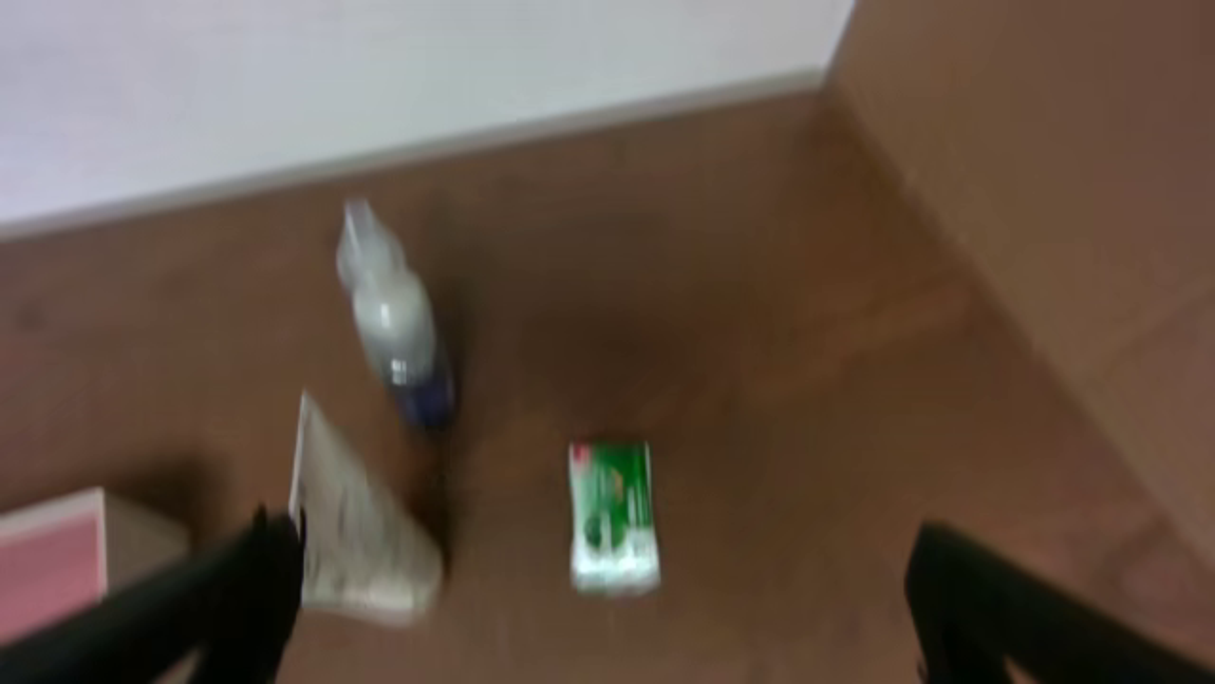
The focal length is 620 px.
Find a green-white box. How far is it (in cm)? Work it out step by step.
Location: (616, 513)
Opposite edges: (610, 443), (617, 592)
Size in pixels = √((617 - 610)² + (592 - 443)²) = 149 px
Physical size ≈ 9.9 cm
Depth = focal length × physical size / size in pixels = 620 × 9.9 / 149 = 41.2 cm
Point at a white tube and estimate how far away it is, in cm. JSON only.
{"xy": [361, 523], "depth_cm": 27.4}
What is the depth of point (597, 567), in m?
0.39
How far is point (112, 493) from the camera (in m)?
0.42
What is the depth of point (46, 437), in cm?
43.7
